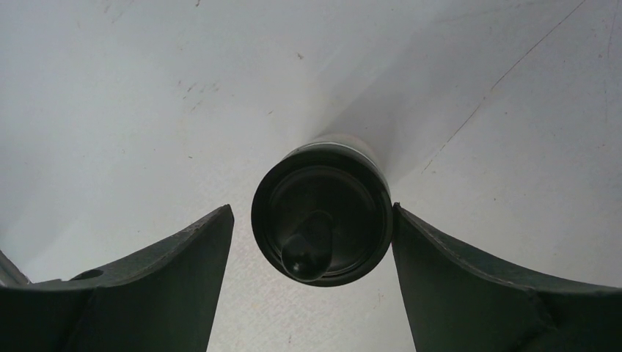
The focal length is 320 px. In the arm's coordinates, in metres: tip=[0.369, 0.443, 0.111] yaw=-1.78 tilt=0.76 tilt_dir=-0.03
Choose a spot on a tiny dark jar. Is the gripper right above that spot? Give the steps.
Tiny dark jar: at (323, 214)
Spot straight below the gripper: (310, 211)
Gap right in the picture ≈ 0.009 m
Gap up in the picture ≈ 0.006 m
Picture right, in the arm's axes = (cos(yaw), sin(yaw)) = (cos(-1.78), sin(-1.78)) = (-0.208, -0.978)
Picture up, in the arm's axes = (-sin(yaw), cos(yaw)) = (0.978, -0.208)
Move = gap right × picture right + gap up × picture up = 0.009 × (-0.208, -0.978) + 0.006 × (0.978, -0.208) = (0.004, -0.010) m
Goal = tip + move = (0.369, 0.443) + (0.004, -0.010) = (0.373, 0.433) m
Length of the move = √(0.004² + (-0.010)²) = 0.011 m
Lined up (within 0.02 m)? 0.011 < 0.02, so yes
